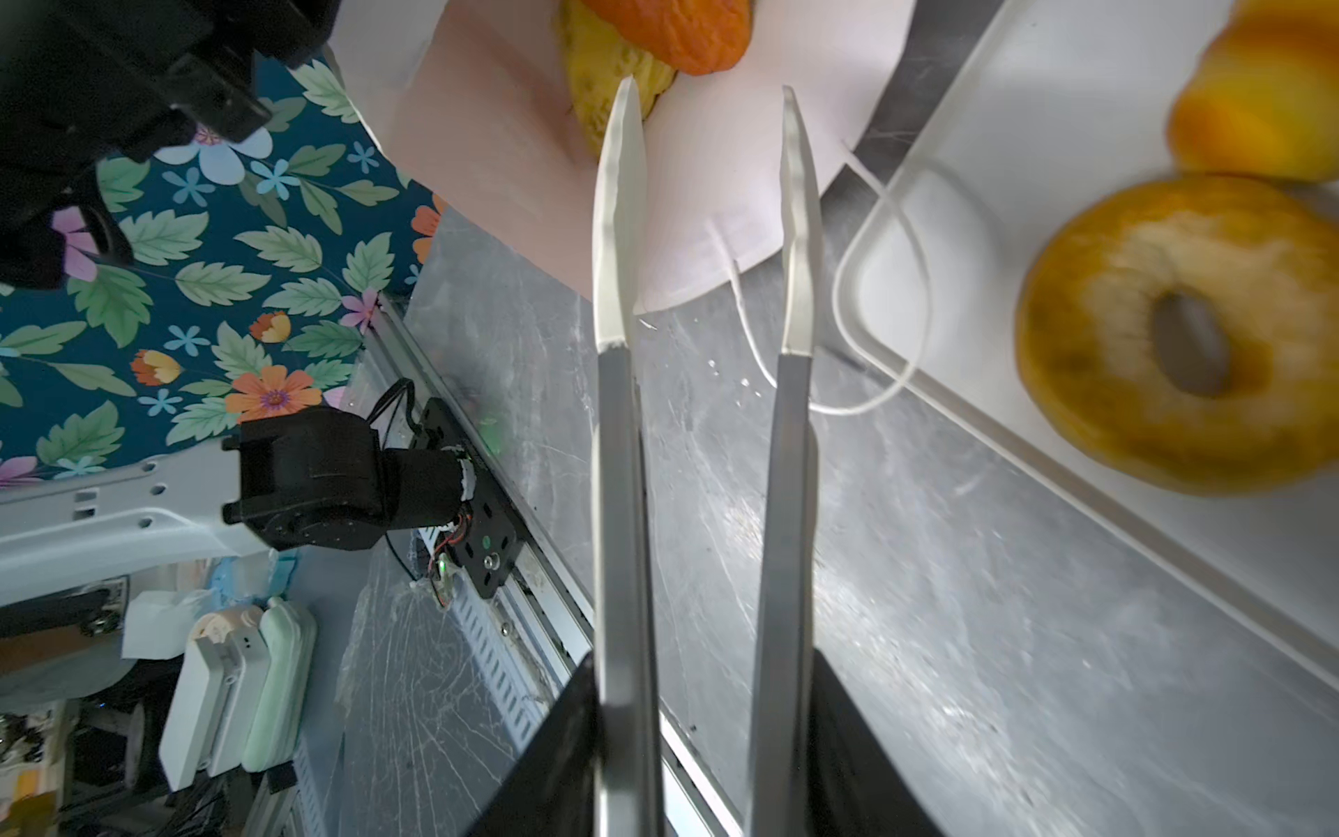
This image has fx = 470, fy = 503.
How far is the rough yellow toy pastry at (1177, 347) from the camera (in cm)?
14.1
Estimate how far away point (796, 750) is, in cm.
7.3
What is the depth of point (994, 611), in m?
0.197
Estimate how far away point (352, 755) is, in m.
0.500
